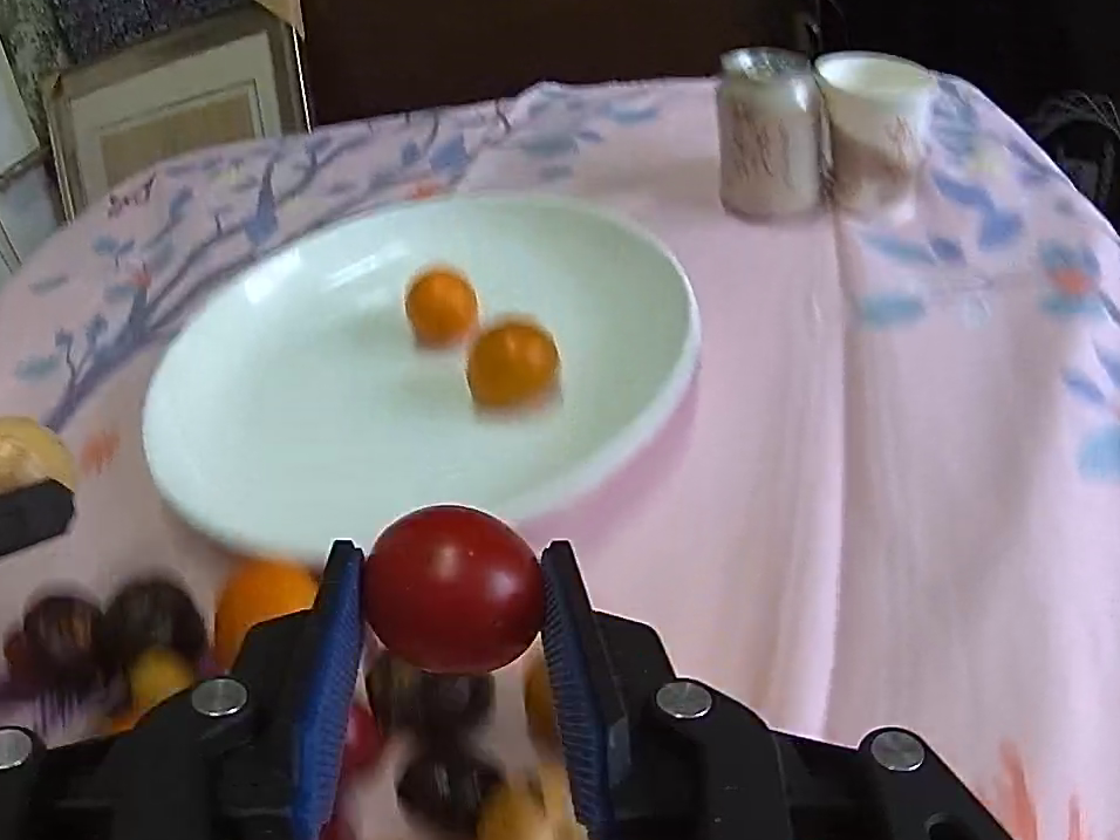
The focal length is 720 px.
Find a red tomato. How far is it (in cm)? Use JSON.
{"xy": [452, 584], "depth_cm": 11.2}
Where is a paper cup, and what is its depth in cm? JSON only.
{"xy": [875, 97], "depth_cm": 31.5}
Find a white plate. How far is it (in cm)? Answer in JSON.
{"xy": [296, 414], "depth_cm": 34.0}
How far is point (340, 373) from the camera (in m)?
0.357
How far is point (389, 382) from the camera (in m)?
0.343
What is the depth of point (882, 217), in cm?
36.0
